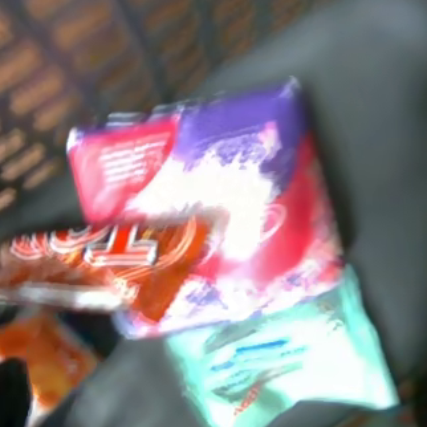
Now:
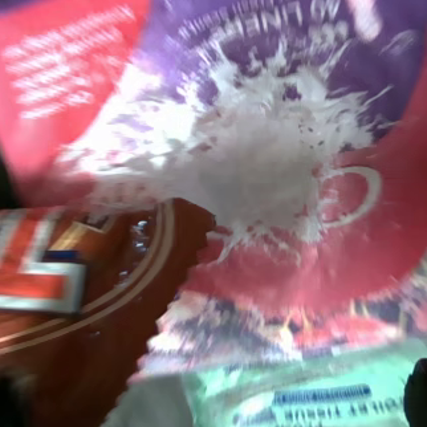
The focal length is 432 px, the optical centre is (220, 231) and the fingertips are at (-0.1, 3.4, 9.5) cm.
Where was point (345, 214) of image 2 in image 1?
[271, 227]
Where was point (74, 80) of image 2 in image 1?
[137, 168]
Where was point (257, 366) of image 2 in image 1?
[221, 329]
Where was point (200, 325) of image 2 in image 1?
[197, 295]
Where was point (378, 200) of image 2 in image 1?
[285, 220]
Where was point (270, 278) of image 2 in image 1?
[235, 264]
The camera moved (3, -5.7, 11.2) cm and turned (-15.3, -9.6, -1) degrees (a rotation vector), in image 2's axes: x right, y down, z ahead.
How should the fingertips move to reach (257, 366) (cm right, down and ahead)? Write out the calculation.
In image 1: (221, 329)
Lens distortion: small
Corrected for the turn = (221, 329) rotated by (15.3, 9.6, 1) degrees = (293, 213)
Parallax in y = 213 - 366 = -153 px
Pixels from centre = 213 - 231 = -18 px
Depth = (focal length * move down - pixels from centre * move ahead) / parallax = (432 * (-5.7) - (-18) * 11.2) / (-153) = (-2462.4 - (-201.6)) / (-153) = -2260.8 / (-153) = 14.8 cm
Right of the camera = (x - centre x) * depth / focal length = (257 - 220) * 14.8 / 432 = 1.3 cm
Down from the camera = (y - centre y) * depth / focal length = (366 - 231) * 14.8 / 432 = 4.6 cm
From the fingertips = (right, down, depth) - fingertips = (1.3, 4.6, 14.8) - (-0.1, 3.4, 9.5) = (1.4, 1.2, 5.3) cm
Between the fingers? no
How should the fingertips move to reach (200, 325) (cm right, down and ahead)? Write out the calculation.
In image 1: (197, 295)
Lens distortion: small
Corrected for the turn = (197, 295) rotated by (15.3, 9.6, 1) degrees = (270, 179)
Parallax in y = 179 - 325 = -146 px
Pixels from centre = 179 - 231 = -52 px
Depth = (focal length * move down - pixels from centre * move ahead) / parallax = (432 * (-5.7) - (-52) * 11.2) / (-146) = (-2462.4 - (-582.4)) / (-146) = -1880 / (-146) = 12.9 cm
Right of the camera = (x - centre x) * depth / focal length = (200 - 220) * 12.9 / 432 = -0.6 cm
Down from the camera = (y - centre y) * depth / focal length = (325 - 231) * 12.9 / 432 = 2.8 cm
From the fingertips = (right, down, depth) - fingertips = (-0.6, 2.8, 12.9) - (-0.1, 3.4, 9.5) = (-0.5, -0.6, 3.4) cm
Between the fingers? no
